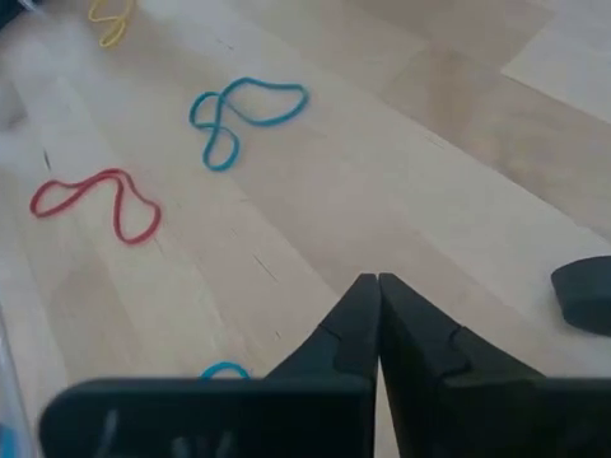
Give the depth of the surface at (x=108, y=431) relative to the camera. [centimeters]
3.7 cm
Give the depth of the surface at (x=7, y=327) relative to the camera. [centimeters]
28.1 cm
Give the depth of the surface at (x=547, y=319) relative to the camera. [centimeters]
15.1 cm
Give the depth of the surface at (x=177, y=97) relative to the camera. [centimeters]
31.6 cm
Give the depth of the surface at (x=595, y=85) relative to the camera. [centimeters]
18.3 cm
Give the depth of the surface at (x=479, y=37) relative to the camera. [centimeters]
22.3 cm
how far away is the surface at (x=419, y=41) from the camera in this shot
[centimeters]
24.1 cm
